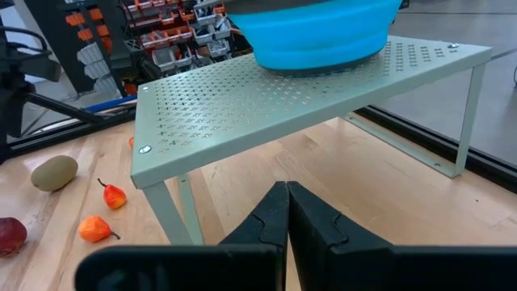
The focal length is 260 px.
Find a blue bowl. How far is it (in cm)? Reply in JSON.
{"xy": [325, 35], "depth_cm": 21.9}
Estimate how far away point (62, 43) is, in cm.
349.5
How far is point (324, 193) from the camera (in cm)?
33.1
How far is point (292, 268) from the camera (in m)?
0.253
